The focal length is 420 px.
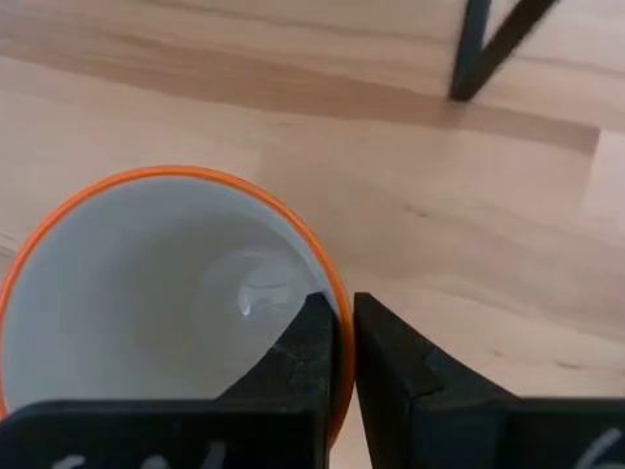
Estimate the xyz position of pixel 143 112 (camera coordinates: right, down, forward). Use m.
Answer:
(-0.096, -0.069, 0.237)

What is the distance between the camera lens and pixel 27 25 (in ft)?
0.841

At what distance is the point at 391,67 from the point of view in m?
0.217

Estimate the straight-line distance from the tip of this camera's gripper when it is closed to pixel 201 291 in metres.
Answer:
0.057

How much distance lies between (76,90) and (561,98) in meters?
0.265

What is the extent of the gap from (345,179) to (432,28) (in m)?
0.089

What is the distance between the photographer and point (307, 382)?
62 mm

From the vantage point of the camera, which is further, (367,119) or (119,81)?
(119,81)

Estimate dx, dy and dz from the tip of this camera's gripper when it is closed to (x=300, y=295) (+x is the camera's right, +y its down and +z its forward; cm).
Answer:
(-1.3, 0.2, 3.8)

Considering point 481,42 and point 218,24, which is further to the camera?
point 218,24

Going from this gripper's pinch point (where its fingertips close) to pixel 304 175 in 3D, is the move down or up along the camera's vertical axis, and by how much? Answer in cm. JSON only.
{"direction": "up", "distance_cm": 5.0}

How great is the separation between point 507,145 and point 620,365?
4.39 inches

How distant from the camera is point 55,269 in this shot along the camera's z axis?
0.108 m

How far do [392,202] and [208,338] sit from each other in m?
0.112

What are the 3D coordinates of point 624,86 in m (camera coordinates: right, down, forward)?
(0.146, -0.069, 0.199)

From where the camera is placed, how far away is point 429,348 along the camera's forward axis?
0.074 metres

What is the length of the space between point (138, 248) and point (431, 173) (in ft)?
0.472

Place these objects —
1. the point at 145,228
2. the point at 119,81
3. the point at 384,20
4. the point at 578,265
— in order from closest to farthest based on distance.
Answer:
the point at 145,228, the point at 578,265, the point at 384,20, the point at 119,81

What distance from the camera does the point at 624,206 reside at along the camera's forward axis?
0.635 feet

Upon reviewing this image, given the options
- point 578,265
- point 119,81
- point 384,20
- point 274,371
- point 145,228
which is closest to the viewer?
point 274,371

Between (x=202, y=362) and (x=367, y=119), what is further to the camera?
(x=367, y=119)

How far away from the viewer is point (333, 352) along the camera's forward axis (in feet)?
0.294

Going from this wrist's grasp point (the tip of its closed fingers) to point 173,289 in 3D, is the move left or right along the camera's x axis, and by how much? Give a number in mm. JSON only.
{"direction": "left", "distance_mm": 54}

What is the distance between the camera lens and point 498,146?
205mm

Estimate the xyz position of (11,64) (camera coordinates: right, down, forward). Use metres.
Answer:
(-0.188, -0.106, 0.256)

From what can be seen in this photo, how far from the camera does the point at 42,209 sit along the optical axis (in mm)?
243

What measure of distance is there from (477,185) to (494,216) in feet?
0.056
